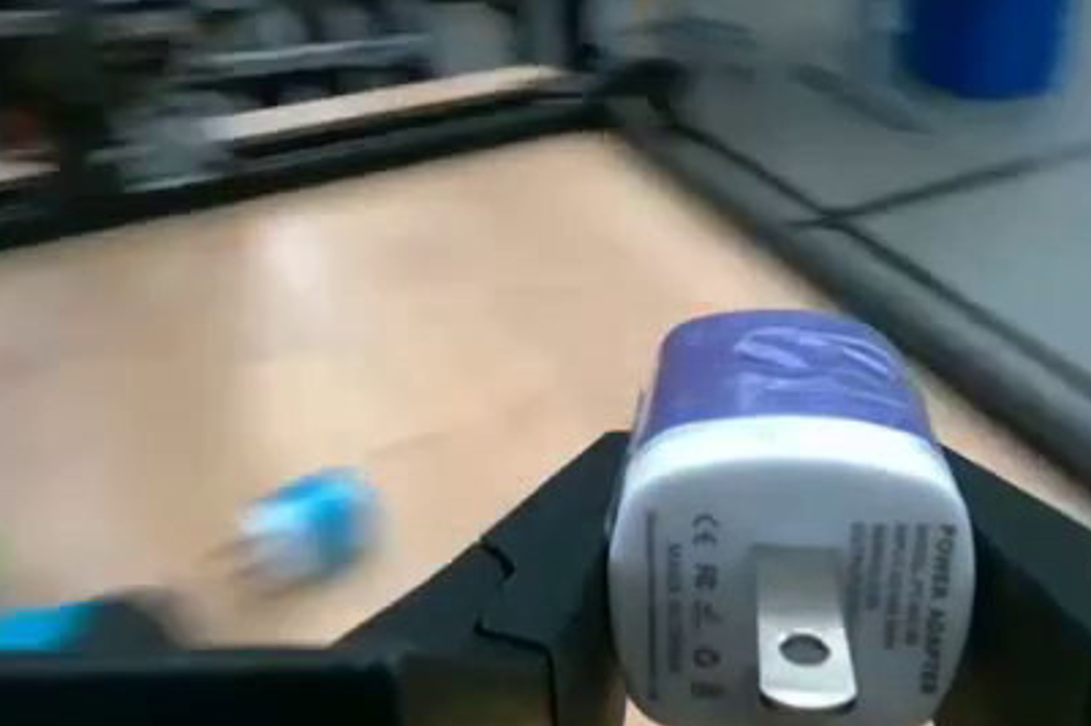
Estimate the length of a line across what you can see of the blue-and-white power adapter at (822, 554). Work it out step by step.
Real size ≈ 2.9 cm
Edge pixels: (610, 554), (972, 554)
Apparent size = 972 - 610 = 362 px
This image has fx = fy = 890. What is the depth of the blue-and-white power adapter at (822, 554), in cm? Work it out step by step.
Depth = focal length × real size / apparent size = 890 × 2.9 / 362 = 7.1 cm
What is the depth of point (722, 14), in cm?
391.1
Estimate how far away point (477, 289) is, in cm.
51.2
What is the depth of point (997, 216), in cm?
256.1
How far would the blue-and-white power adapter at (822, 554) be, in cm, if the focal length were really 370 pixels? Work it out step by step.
Depth = focal length × real size / apparent size = 370 × 2.9 / 362 = 3.0 cm
